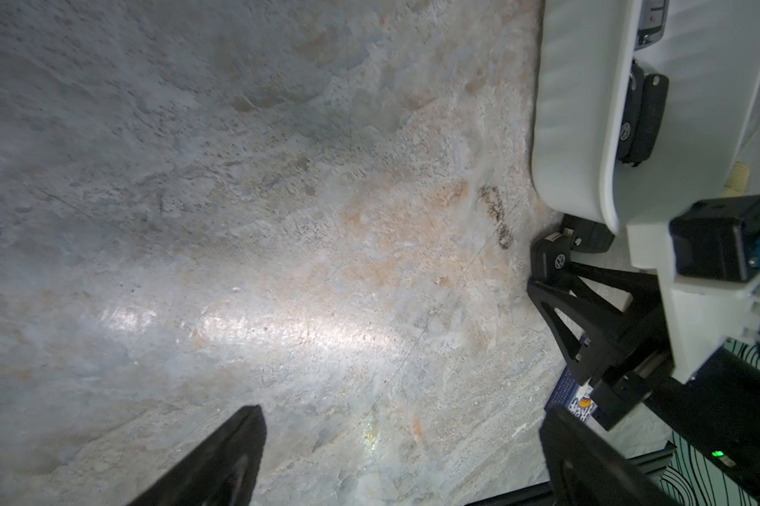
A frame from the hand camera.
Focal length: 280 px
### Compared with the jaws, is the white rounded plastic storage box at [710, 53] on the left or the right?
right

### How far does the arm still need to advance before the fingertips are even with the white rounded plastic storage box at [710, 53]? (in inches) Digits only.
7.6

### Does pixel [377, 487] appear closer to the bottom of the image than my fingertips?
yes

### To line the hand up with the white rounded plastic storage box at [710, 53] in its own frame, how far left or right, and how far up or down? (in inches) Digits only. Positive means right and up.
9.2, 4.7

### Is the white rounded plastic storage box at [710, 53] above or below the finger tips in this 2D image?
above

